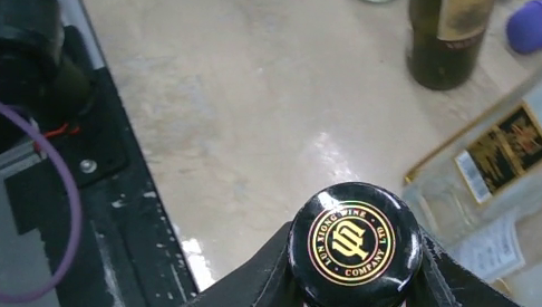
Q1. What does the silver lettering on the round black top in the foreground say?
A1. The lettering is gold rather than silver, and it includes the words "Wine Company".

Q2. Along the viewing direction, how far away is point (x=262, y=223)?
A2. about 452 mm

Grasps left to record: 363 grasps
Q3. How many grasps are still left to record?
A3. There are 363 grasps left to record.

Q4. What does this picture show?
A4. A round black top with a gold wine company logo is in the foreground over a pale, shiny surface, with bottles on the right and dark equipment with a purple cable on the left.

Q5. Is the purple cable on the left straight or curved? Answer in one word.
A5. Curved

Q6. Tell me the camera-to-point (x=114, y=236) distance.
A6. about 473 mm

